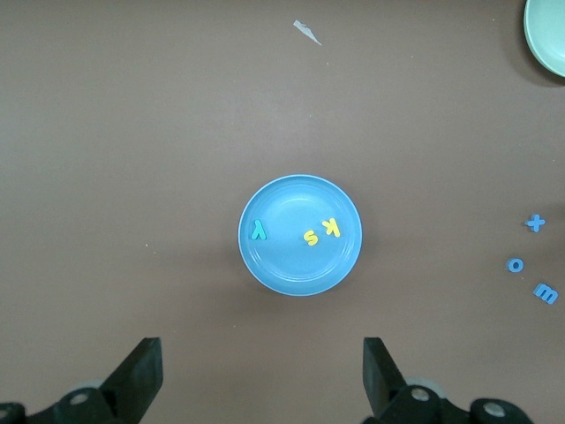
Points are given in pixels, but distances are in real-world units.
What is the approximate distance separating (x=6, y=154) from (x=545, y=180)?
2.902 feet

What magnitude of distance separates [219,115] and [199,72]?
0.07 meters

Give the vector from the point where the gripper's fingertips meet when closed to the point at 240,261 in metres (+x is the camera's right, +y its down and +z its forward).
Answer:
(-0.065, 0.015, 0.411)

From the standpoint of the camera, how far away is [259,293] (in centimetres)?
58.2

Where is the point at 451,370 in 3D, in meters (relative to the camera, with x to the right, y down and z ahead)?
(0.297, 0.276, 0.605)

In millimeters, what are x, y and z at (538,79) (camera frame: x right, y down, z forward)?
(409, -219, 547)

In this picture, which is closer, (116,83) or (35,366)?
(116,83)

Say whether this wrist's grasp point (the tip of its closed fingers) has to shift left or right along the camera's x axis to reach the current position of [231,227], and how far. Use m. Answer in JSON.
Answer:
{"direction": "left", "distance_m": 0.078}

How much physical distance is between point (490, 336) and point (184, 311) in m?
0.54

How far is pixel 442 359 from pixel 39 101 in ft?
2.63

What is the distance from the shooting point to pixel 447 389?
609mm

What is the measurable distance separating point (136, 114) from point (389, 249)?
0.47m

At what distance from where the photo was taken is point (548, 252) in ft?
1.91

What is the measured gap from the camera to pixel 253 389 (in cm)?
60.3

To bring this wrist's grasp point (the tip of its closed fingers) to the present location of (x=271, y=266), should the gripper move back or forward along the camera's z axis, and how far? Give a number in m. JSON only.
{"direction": "forward", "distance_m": 0.402}

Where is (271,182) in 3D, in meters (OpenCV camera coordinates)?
(-0.021, -0.052, 0.531)

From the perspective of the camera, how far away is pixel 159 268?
573mm

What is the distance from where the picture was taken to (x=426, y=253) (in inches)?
22.80

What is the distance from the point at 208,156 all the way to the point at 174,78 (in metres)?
0.13

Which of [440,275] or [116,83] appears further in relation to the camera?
[440,275]

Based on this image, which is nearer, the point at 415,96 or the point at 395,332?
the point at 415,96

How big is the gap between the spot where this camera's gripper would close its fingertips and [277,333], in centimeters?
44.9

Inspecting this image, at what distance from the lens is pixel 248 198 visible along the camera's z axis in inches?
22.13

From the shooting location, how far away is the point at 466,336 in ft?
1.96

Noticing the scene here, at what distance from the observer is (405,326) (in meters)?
0.59
